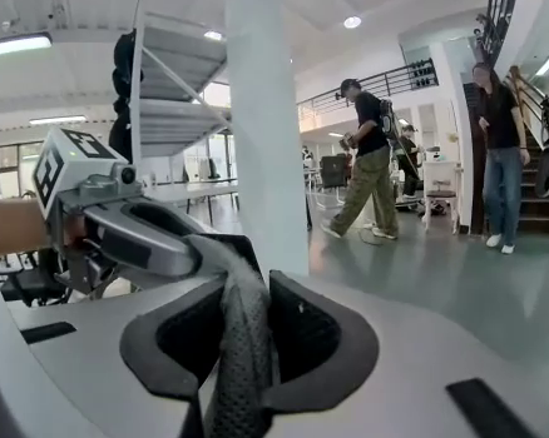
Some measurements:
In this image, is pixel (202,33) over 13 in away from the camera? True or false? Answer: true
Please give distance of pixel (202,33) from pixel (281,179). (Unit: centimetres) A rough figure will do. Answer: 90
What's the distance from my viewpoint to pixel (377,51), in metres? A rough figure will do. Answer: 4.42
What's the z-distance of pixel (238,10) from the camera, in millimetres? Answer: 559
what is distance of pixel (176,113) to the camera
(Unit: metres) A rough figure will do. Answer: 0.77
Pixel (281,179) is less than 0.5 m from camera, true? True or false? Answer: false
